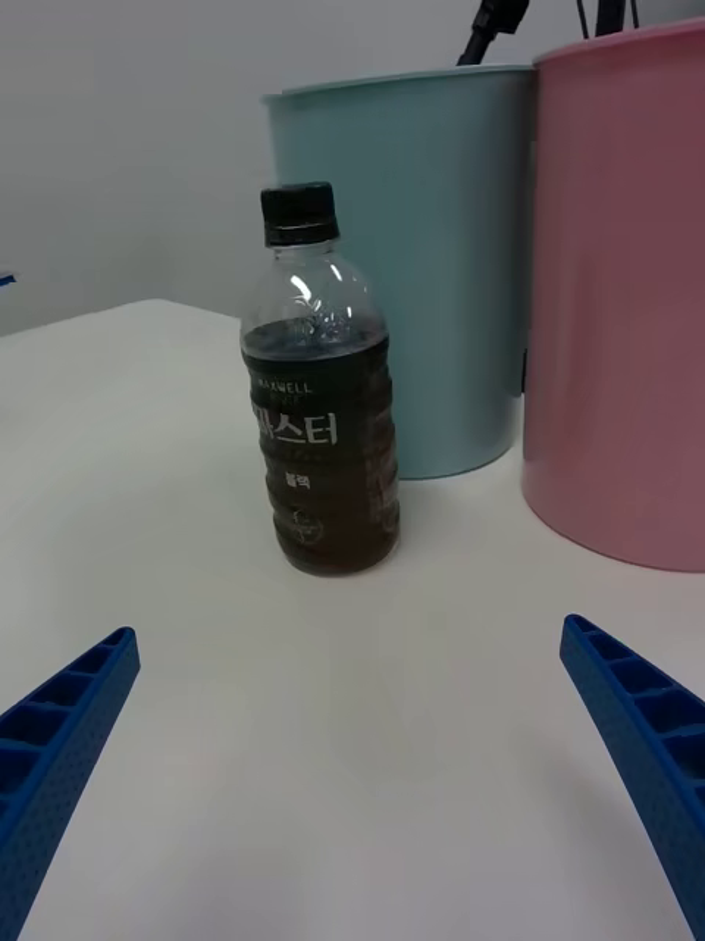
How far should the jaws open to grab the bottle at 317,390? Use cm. Looks like 6 cm.
